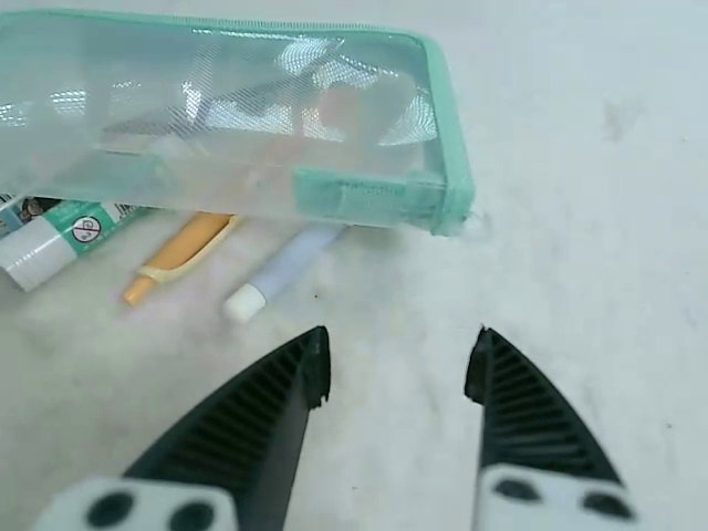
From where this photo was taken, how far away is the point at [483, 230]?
9.4 inches.
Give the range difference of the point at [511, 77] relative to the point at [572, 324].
3.2 inches.
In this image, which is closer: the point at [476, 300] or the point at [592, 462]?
The point at [592, 462].
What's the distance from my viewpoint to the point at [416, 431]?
7.4 inches.
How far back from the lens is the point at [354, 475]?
7.0 inches.
